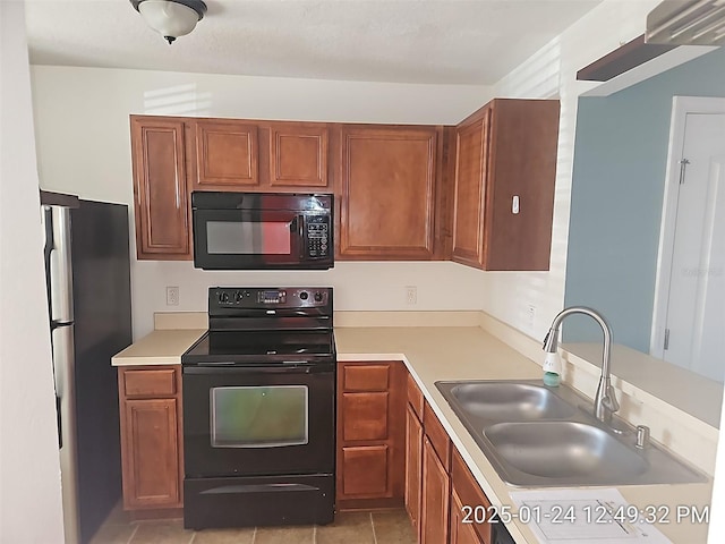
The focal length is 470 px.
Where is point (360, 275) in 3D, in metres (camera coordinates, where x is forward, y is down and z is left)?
(2.90, 0.02, 0.01)

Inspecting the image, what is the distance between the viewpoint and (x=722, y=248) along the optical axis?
79.2 inches

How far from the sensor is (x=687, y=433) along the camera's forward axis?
130cm

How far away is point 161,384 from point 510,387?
1623 millimetres

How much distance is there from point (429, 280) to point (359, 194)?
77cm

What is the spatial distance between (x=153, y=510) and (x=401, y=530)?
4.13 feet

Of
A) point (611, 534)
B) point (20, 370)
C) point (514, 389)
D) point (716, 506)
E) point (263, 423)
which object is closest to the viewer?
point (716, 506)

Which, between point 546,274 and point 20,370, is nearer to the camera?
point 20,370

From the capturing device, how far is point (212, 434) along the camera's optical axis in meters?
2.29

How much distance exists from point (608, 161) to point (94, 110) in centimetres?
264

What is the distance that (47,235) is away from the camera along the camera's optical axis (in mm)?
1882

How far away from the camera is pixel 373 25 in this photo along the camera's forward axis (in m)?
1.94

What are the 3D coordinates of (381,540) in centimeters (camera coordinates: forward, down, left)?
(230, 131, -9)

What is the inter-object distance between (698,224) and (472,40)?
1.25 metres

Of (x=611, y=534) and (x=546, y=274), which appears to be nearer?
(x=611, y=534)

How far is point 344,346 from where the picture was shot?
2.47 m

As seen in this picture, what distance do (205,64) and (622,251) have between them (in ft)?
7.31

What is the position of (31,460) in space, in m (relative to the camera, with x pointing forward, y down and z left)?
(0.54, 0.22, 0.38)

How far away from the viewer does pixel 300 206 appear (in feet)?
8.04

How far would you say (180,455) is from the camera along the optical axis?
7.63 ft

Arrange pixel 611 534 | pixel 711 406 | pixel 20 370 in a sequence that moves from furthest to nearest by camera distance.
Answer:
pixel 711 406
pixel 611 534
pixel 20 370

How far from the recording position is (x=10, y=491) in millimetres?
510

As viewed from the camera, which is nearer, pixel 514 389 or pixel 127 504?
pixel 514 389
